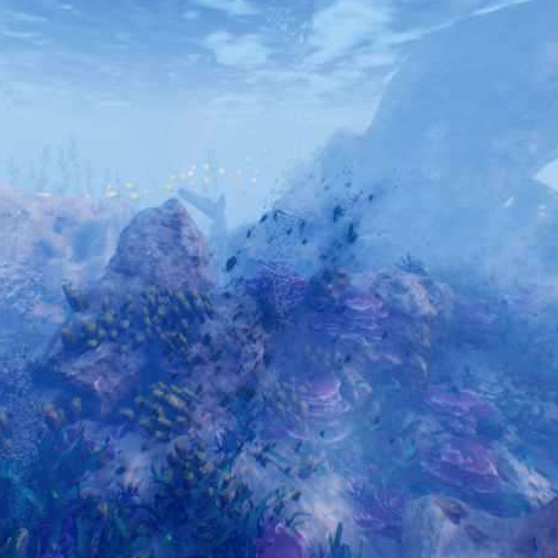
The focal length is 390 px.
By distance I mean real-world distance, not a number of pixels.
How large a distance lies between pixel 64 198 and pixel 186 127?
38.1 metres

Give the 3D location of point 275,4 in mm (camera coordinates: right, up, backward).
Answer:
(-165, 11936, -15927)

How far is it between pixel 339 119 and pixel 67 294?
163 ft

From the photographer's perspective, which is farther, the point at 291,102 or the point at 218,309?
the point at 291,102

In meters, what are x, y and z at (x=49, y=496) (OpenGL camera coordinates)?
(-3.56, -3.33, -5.91)

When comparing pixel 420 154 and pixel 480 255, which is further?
pixel 420 154

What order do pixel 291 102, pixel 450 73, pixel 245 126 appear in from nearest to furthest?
pixel 450 73 < pixel 291 102 < pixel 245 126

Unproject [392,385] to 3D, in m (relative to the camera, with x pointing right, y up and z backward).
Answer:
(2.23, -2.10, -8.39)

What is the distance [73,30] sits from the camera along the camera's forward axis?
18.4 meters

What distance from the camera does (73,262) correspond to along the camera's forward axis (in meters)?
13.2

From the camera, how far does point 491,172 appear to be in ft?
62.0

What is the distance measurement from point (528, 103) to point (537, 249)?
6290mm

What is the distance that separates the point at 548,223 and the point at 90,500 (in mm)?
20954

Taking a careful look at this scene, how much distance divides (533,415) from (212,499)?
667 cm

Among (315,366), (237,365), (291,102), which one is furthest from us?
(291,102)

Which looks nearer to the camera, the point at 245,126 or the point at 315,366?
the point at 315,366

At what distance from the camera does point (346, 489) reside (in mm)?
7251

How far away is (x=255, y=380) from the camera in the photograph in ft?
27.3

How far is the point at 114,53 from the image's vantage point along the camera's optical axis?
22.3 meters

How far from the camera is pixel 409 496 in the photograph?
7323mm

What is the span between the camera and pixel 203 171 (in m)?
51.7

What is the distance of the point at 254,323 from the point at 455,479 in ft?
14.4

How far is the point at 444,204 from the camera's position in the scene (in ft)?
66.4
